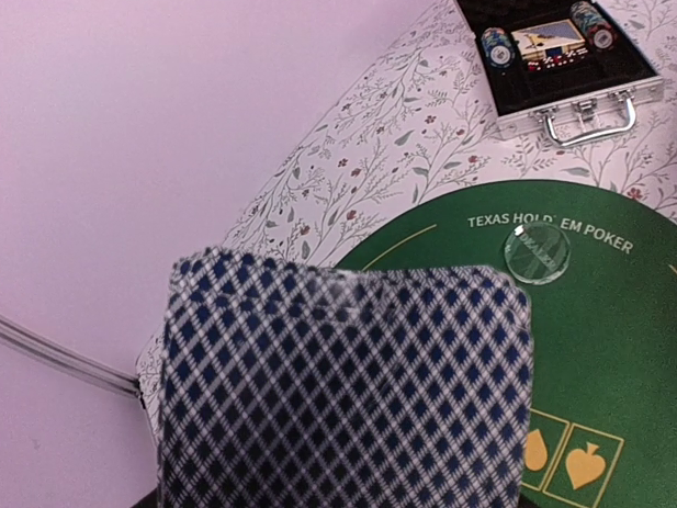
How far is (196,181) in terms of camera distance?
0.565m

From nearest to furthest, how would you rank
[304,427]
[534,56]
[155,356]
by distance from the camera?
[304,427]
[534,56]
[155,356]

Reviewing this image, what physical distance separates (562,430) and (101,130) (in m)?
0.633

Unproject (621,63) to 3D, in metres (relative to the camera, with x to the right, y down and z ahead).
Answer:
(0.323, -0.216, 0.303)

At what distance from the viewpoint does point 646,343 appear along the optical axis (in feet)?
0.686

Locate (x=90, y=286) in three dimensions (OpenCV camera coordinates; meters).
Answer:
(-0.406, 0.055, 0.519)

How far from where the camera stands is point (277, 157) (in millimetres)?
632

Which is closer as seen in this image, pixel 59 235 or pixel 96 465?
pixel 96 465

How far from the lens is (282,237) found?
529 millimetres

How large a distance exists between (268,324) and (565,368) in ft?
0.896

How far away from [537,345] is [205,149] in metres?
0.526

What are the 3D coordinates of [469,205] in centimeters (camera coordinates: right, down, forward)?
(13.5, -5.0, 37.0)

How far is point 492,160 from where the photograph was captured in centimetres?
38.3

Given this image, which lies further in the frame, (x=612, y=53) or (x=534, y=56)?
(x=534, y=56)

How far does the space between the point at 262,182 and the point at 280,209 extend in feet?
0.320

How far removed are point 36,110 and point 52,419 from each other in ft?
1.457

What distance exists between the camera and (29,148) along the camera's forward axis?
15.28 inches

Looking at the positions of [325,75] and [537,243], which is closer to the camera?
[537,243]

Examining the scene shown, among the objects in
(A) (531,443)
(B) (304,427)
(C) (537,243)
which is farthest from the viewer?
(C) (537,243)

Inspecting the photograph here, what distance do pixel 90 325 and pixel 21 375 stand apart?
0.513 feet

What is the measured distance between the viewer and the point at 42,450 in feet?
1.119

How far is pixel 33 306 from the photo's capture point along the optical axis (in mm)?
465

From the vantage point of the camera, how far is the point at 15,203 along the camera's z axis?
0.401m
